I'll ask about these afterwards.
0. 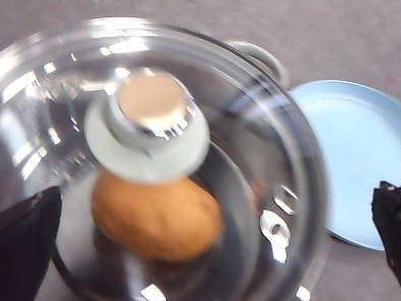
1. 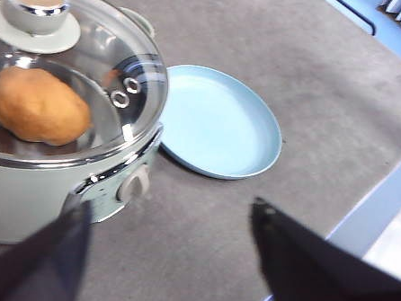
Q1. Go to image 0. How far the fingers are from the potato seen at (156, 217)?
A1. approximately 0.19 meters

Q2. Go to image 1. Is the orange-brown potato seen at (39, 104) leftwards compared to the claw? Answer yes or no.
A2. yes

